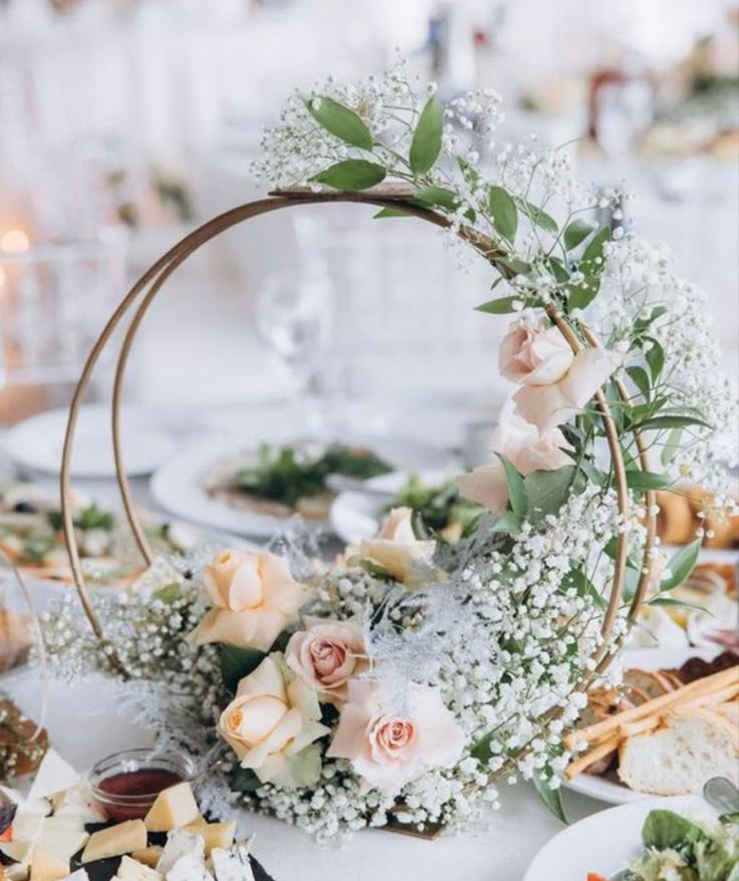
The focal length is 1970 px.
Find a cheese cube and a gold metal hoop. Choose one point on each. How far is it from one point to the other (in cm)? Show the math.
Cheese cube: at (115, 841), depth ≈ 114.0 cm
Gold metal hoop: at (233, 220), depth ≈ 116.7 cm
Difference in the image plane ≈ 36.9 cm
Depth difference = 116.7 - 114.0 = 2.7 cm
Total distance = √(difference in the image plane² + depth difference²) = √(36.9² + 2.7²) = 37.0 cm
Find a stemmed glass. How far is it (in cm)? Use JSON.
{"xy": [299, 333], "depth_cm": 191.9}
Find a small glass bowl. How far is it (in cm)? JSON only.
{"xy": [143, 787], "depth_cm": 119.0}
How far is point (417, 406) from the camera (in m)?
2.038
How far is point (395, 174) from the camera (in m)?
1.137
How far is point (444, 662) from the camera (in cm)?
115.0
